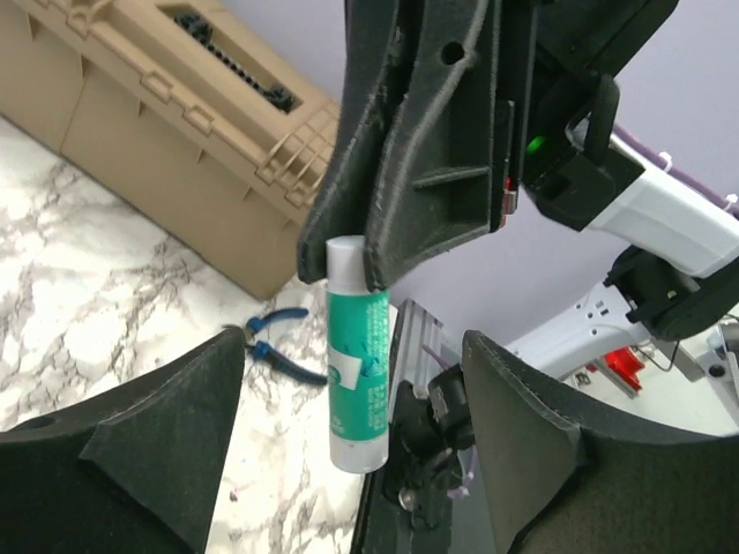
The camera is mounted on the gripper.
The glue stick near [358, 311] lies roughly 2.3 centimetres from the fingertips.
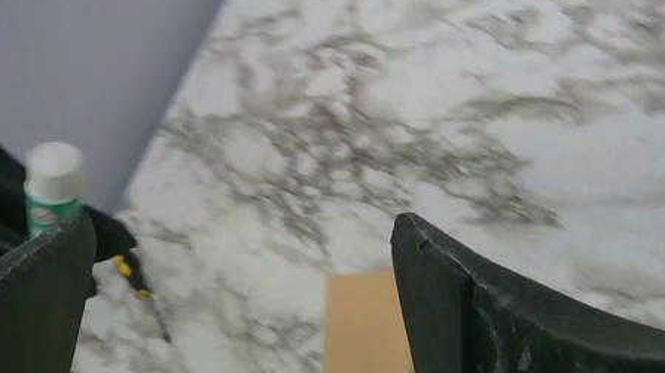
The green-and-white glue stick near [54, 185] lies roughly 8.8 centimetres from the fingertips.
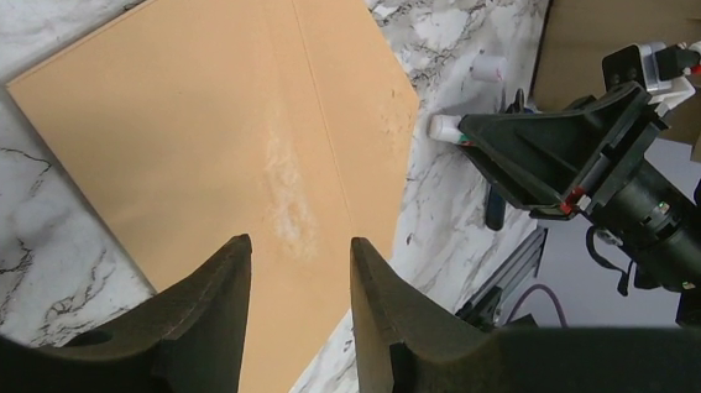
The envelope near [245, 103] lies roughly 7.0 centimetres from the fingertips.
